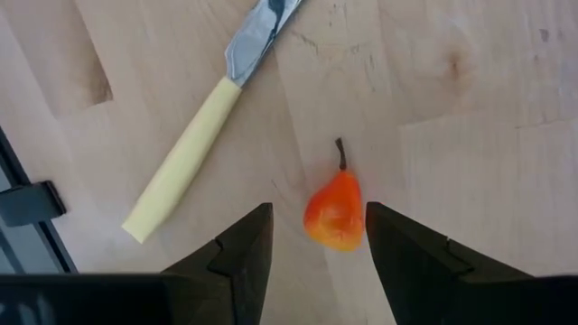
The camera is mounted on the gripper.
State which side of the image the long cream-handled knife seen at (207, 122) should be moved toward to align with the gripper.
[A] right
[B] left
A

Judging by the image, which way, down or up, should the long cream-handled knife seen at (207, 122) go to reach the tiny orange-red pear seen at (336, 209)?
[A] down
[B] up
A

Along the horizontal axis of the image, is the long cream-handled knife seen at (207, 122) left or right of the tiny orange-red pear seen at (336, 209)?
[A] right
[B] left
B

